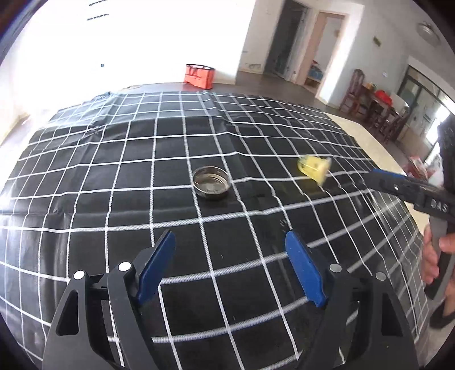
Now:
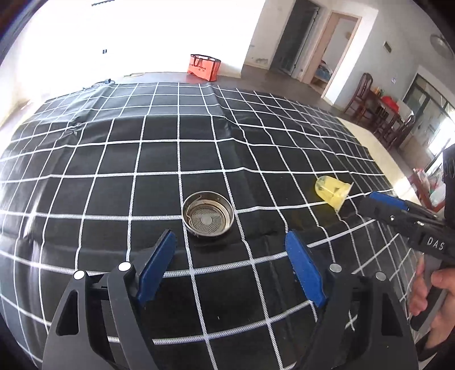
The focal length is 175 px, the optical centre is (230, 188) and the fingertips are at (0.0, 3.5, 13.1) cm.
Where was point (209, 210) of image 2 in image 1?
[212, 181]
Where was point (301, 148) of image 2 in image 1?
[287, 138]
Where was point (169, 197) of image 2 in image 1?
[181, 174]
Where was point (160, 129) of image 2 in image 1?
[169, 128]
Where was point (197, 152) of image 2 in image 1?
[200, 143]
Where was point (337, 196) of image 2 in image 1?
[317, 170]
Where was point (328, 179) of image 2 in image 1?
[309, 158]
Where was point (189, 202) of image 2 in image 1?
[197, 174]
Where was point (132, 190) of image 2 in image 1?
[152, 170]
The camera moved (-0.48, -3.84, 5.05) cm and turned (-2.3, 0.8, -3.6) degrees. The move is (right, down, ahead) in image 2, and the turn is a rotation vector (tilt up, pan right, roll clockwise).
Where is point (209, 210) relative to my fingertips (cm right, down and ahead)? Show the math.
In image 1: (212, 181)
Lens distortion: small
Without the rotation = (212, 181) rotated by (2.3, -0.8, 3.6) degrees = (210, 173)
Parallax in y = 173 − 210 = -37 px
Pixels from centre = 173 − 188 = -15 px
Depth = (focal length × move down − pixels from centre × move ahead) / parallax = (175 × (-3.84) − (-15) × 5.05) / (-37) = (-672 − (-75.75)) / (-37) = -596.25 / (-37) = 16.1 cm
Right of the camera = (x − centre x) × depth / focal length = (209 − 230) × 16.1 / 175 = -1.9 cm
Down from the camera = (y − centre y) × depth / focal length = (210 − 188) × 16.1 / 175 = 2.0 cm
Offset = (right, down, depth) − fingertips = (-1.9, 2.0, 16.1) − (0.0, 3.5, 13.1) = (-1.9, -1.5, 3.0) cm
Between the fingers? no
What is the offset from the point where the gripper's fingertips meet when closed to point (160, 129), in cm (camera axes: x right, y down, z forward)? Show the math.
In image 1: (169, 128)
Lens distortion: too large to triangulate
Estimated depth ≈ 20.7 cm
Right of the camera ≈ -9.1 cm
Down from the camera ≈ -7.6 cm
Offset = (right, down, depth) − fingertips = (-9.1, -7.6, 20.7) − (0.0, 3.5, 13.1) = (-9.1, -11.1, 7.6) cm
Between the fingers? no
